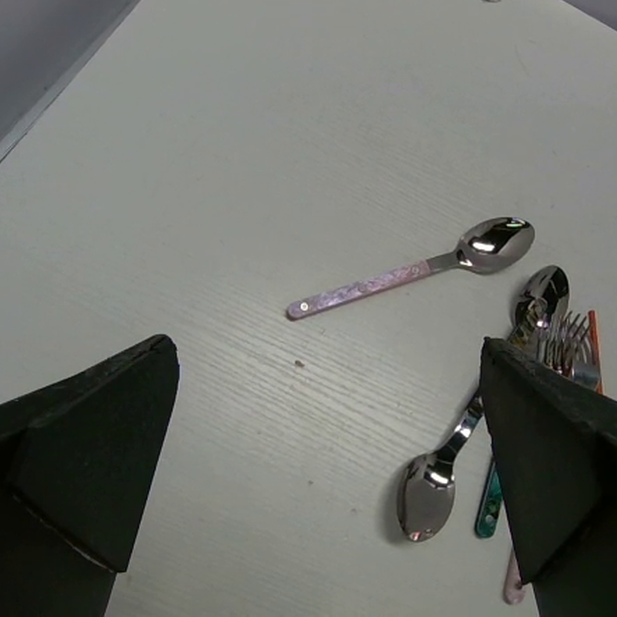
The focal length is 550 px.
the pink spoon at 405,276 lateral side vs the fingertips ... right
sensor-to-pink spoon at 405,276 distance (cm) ... 42.1
